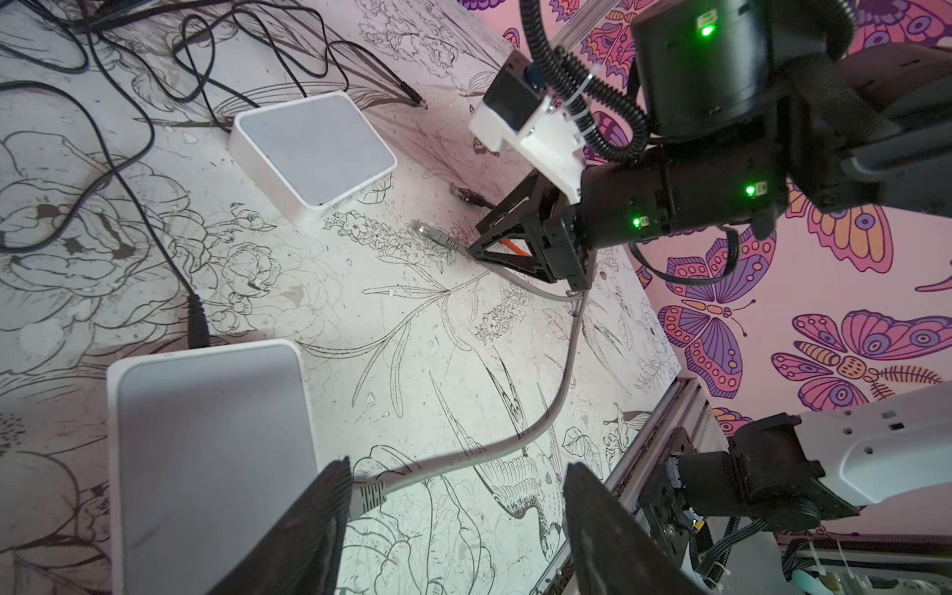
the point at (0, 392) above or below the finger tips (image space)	above
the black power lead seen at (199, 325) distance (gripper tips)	14 cm
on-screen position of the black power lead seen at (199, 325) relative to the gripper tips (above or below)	above
